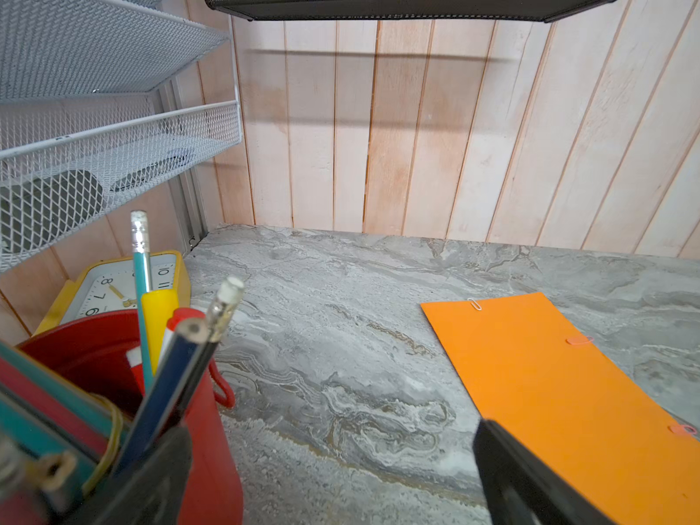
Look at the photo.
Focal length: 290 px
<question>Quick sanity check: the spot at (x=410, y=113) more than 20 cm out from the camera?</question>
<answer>yes</answer>
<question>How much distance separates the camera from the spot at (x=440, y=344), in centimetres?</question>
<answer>about 29.4 cm</answer>
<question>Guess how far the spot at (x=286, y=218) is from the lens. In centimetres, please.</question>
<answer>about 49.9 cm</answer>
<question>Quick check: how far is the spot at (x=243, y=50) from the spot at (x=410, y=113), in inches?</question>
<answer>about 9.6 in</answer>
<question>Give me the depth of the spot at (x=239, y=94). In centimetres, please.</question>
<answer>about 41.8 cm</answer>
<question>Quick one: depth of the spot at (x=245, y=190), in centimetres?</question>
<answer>about 48.0 cm</answer>
